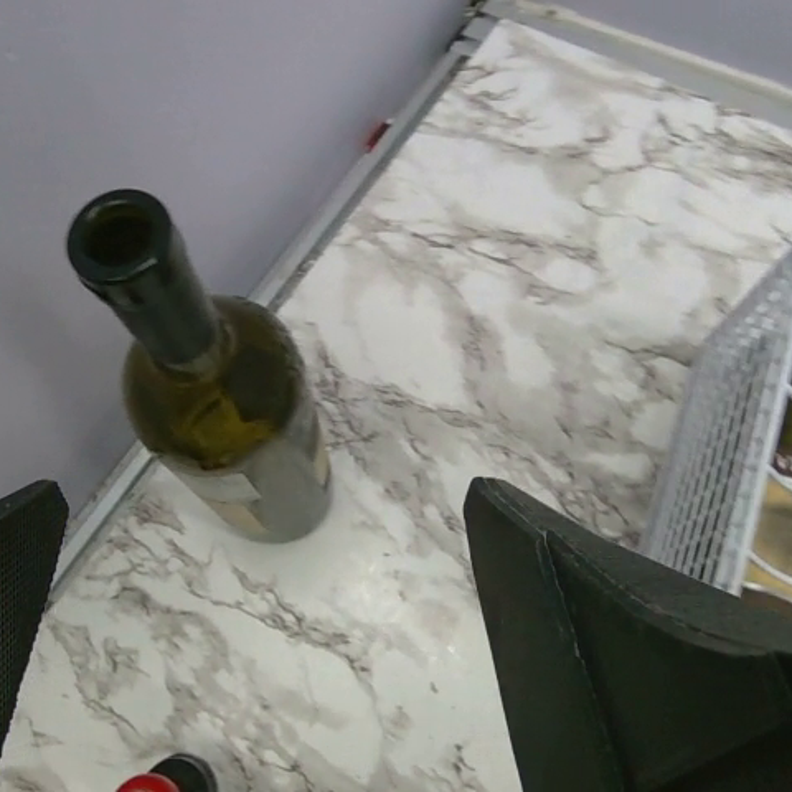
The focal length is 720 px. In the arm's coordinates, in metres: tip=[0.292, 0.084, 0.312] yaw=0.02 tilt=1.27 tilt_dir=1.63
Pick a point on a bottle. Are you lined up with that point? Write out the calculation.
Bottle: at (216, 395)
Spot straight below the gripper: (335, 629)
Error right in the picture: about -0.031 m
Error up in the picture: about 0.064 m
Picture right, in the arm's axes = (cos(yaw), sin(yaw)) = (cos(0.02), sin(0.02)) = (1.000, 0.020)
Picture up, in the arm's axes = (-sin(yaw), cos(yaw)) = (-0.020, 1.000)
Move = error right * picture right + error up * picture up = -0.031 * (1.000, 0.020) + 0.064 * (-0.020, 1.000) = (-0.032, 0.063) m
Target = tip + move = (0.292, 0.084) + (-0.032, 0.063) = (0.260, 0.147) m
Length of the move = sqrt((-0.032)^2 + 0.063^2) = 0.071 m
Lined up (within 0.02 m)? 0.071 >= 0.02, so no
